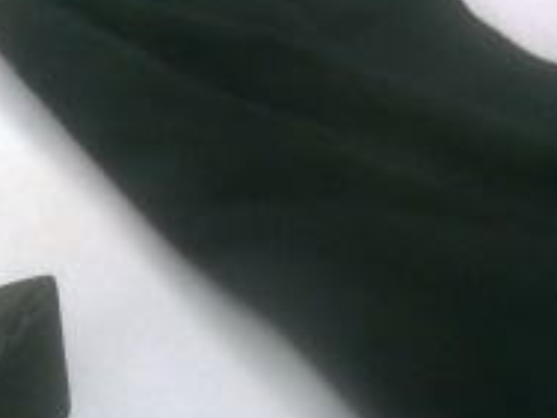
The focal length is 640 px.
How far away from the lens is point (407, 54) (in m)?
0.265

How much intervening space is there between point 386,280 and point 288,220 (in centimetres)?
3.6

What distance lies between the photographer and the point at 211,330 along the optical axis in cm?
17.8

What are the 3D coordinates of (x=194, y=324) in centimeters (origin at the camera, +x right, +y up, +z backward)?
(-2.4, -3.3, -17.9)

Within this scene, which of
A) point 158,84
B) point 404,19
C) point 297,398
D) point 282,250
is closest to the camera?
point 297,398

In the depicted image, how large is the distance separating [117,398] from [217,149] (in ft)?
0.300

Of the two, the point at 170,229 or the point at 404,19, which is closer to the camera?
the point at 170,229

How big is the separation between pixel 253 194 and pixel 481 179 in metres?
0.077

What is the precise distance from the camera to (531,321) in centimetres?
17.7

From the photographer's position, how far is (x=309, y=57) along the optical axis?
0.242 m

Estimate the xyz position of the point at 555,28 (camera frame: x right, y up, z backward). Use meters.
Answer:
(0.127, 0.082, -0.300)

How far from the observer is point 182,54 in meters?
0.247

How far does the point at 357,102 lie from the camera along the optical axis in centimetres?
23.5

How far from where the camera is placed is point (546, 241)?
0.198 m

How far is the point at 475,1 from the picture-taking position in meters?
0.316

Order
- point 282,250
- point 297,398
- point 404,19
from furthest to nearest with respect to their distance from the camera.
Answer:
point 404,19, point 282,250, point 297,398

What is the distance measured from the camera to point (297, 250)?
0.193 m

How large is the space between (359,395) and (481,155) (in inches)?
3.96

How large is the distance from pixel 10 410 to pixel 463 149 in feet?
0.591

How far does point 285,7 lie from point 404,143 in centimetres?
8.3

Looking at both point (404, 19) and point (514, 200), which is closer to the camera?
point (514, 200)

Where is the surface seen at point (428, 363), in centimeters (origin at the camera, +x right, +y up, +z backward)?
(4.0, -4.1, -16.8)

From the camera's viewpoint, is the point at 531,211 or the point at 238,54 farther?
the point at 238,54
